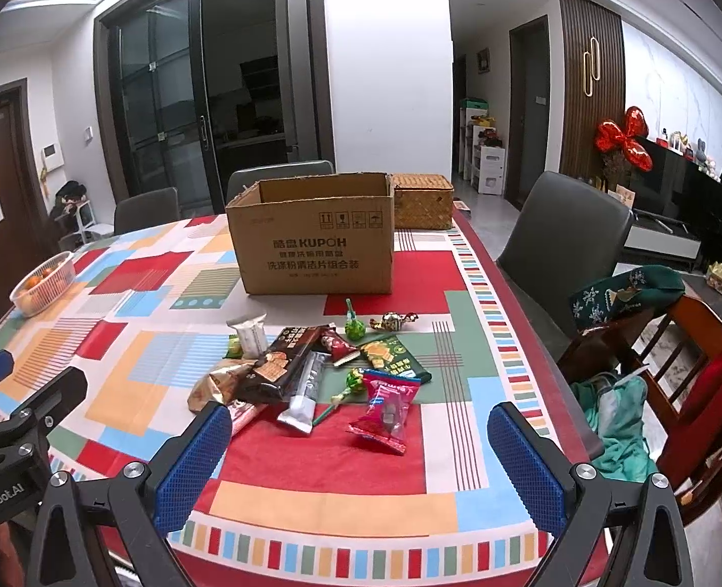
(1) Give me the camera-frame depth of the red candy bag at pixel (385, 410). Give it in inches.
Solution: 10.6 in
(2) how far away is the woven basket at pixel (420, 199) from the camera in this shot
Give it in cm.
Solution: 64.0 cm
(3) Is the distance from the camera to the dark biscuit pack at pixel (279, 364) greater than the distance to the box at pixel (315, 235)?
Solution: Nope
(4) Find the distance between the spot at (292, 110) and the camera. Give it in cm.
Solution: 158.3 cm
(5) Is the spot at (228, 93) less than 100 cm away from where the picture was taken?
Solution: Nope
